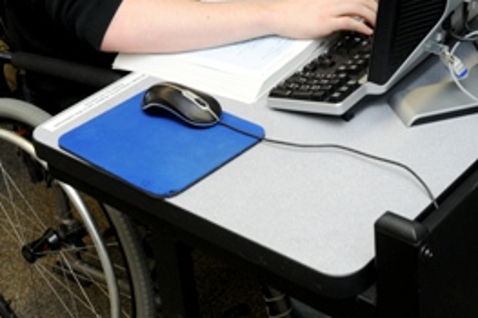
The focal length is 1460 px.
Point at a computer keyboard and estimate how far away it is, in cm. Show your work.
Pixel: (326, 79)
Edge pixels: (273, 108), (371, 46)
Size in the image = √((371 - 273)² + (108 - 46)²) = 116 px
Physical size ≈ 17.5 cm
Depth = focal length · physical size / size in the image = 1460 · 17.5 / 116 = 220.3 cm
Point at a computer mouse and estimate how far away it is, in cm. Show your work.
Pixel: (182, 104)
Edge pixels: (144, 93), (220, 113)
Size in the image = √((220 - 144)² + (113 - 93)²) = 79 px
Physical size ≈ 11.7 cm
Depth = focal length · physical size / size in the image = 1460 · 11.7 / 79 = 216.2 cm
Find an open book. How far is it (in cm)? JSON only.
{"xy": [255, 53], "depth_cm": 235.5}
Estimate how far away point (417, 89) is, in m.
2.190
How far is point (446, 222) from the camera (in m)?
1.874
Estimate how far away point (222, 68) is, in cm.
232.0
